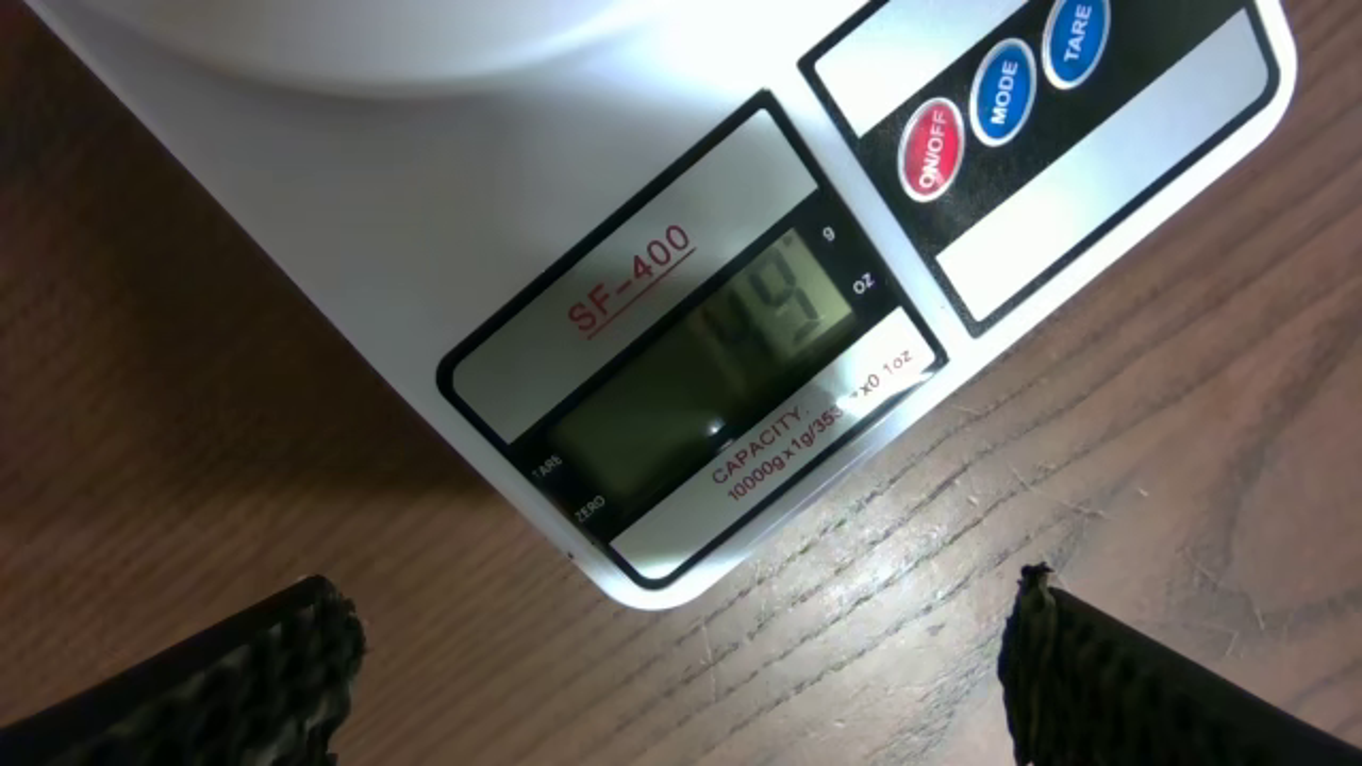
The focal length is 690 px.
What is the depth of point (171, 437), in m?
0.126
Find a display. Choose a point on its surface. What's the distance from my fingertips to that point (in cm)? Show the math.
Where the fingertips would meet: pixel (679, 628), depth ≈ 9.5 cm
Display: pixel (703, 364), depth ≈ 11.3 cm
Forward = object depth - fingertip depth = 11.3 - 9.5 = 1.8 cm
Right of the fingertips ≈ 0.4 cm
Down from the fingertips ≈ -3.7 cm
Total distance = √(forward² + right² + down²) = √(1.8² + 0.4² + (-3.7)²) = 4.1 cm
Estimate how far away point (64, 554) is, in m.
0.128
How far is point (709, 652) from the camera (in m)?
0.145
